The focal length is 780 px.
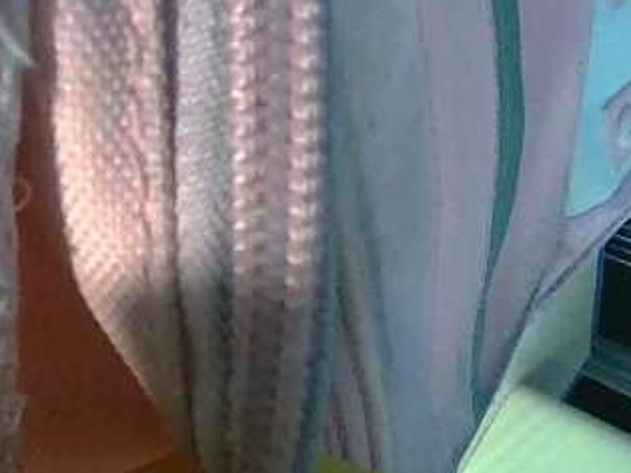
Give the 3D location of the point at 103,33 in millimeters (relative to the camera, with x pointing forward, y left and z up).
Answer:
(69, 19, 18)

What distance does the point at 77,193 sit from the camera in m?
0.073

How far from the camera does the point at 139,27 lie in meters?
0.070

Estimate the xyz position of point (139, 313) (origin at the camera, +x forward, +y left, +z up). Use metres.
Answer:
(0.074, 0.017, -0.007)

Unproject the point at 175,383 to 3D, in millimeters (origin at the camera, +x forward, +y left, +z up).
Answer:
(75, 14, -14)

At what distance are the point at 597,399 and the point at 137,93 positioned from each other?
3.075 ft

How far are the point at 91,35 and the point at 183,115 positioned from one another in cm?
1.1

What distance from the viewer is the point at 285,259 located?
0.229 ft

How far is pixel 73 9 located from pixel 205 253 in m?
0.025

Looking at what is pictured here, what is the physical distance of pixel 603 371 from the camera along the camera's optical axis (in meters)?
0.913

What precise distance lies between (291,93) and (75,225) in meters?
0.024

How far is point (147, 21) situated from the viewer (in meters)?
0.070

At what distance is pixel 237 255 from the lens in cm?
7.1

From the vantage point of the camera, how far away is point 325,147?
0.072 m

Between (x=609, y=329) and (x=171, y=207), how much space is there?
90.9cm

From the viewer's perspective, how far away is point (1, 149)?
0.067m

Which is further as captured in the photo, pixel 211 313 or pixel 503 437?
pixel 503 437

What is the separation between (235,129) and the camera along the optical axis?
0.071 m
